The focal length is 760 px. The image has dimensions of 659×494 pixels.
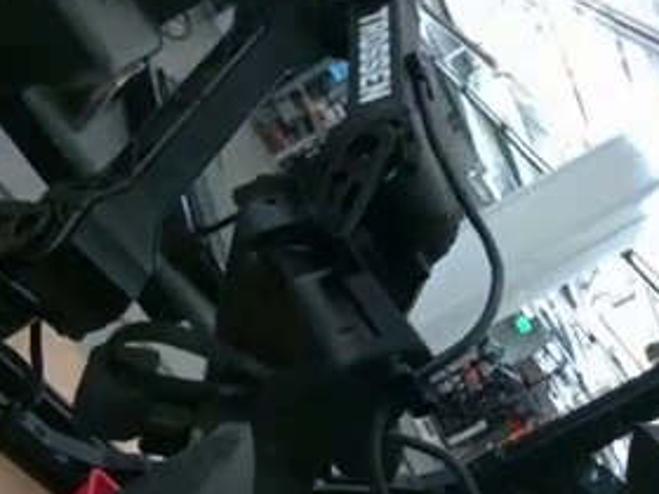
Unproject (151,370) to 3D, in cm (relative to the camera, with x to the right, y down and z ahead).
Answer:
(-9.9, 7.0, 42.8)

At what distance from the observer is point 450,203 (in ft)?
1.32

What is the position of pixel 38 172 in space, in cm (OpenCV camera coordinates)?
(-29.7, -7.4, 81.3)

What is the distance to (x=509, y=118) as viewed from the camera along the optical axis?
473.0 cm

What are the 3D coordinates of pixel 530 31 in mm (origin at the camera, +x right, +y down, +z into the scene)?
(1218, -1289, 4670)

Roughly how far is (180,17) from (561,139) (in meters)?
3.98

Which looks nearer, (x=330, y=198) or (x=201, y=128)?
(x=330, y=198)

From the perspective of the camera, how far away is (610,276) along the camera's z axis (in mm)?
4225

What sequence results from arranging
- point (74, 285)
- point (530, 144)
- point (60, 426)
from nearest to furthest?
point (74, 285), point (60, 426), point (530, 144)

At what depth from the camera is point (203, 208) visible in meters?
0.94

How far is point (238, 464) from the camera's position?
0.09m

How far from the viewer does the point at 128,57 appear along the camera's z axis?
84.2 centimetres

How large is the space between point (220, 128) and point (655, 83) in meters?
4.30

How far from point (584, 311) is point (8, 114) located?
12.823ft

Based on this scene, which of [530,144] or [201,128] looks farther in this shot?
[530,144]

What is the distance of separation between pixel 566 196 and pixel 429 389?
395.4 centimetres

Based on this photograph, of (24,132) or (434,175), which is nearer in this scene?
(434,175)

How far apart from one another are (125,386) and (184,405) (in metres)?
0.03

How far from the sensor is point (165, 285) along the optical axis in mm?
857

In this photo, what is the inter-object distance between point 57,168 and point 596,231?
3.62 metres

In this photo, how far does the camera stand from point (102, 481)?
0.52m

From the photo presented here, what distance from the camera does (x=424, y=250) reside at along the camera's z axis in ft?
1.31

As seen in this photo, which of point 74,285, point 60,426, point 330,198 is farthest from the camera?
point 60,426
